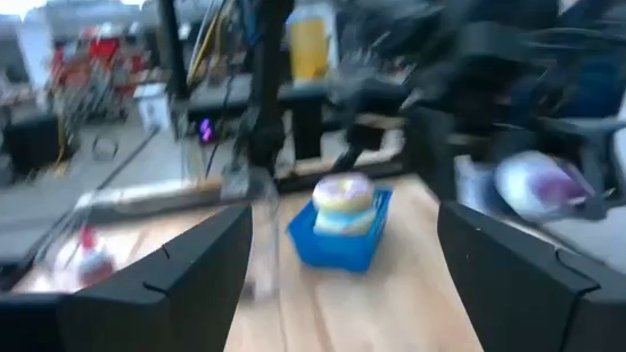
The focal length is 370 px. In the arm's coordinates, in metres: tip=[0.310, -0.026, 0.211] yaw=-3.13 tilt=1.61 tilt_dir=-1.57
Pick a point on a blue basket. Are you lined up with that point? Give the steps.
Blue basket: pixel (327, 251)
Going straight down, the gripper lands: below the picture
Gap right in the picture: about -0.015 m
Gap up in the picture: about 0.307 m
Picture right, in the arm's axes = (cos(yaw), sin(yaw)) = (cos(-3.13), sin(-3.13)) = (-1.000, -0.012)
Picture up, in the arm's axes = (-sin(yaw), cos(yaw)) = (0.012, -1.000)
Move = gap right * picture right + gap up * picture up = -0.015 * (-1.000, -0.012) + 0.307 * (0.012, -1.000) = (0.019, -0.307) m
New position = tip + move = (0.310, -0.026) + (0.019, -0.307) = (0.329, -0.333) m
Length of the move = sqrt(0.019^2 + (-0.307)^2) = 0.308 m
Lined up (within 0.02 m)? 0.308 >= 0.02, so no
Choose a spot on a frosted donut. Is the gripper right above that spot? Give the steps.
Frosted donut: pixel (345, 190)
Going straight down, the gripper lands: below the picture
Gap right in the picture: about 0.016 m
Gap up in the picture: about 0.352 m
Picture right, in the arm's axes = (cos(yaw), sin(yaw)) = (cos(-3.13), sin(-3.13)) = (-1.000, -0.012)
Picture up, in the arm's axes = (-sin(yaw), cos(yaw)) = (0.012, -1.000)
Move = gap right * picture right + gap up * picture up = 0.016 * (-1.000, -0.012) + 0.352 * (0.012, -1.000) = (-0.012, -0.352) m
New position = tip + move = (0.310, -0.026) + (-0.012, -0.352) = (0.298, -0.378) m
Length of the move = sqrt((-0.012)^2 + (-0.352)^2) = 0.352 m
Lined up (within 0.02 m)? 0.352 >= 0.02, so no
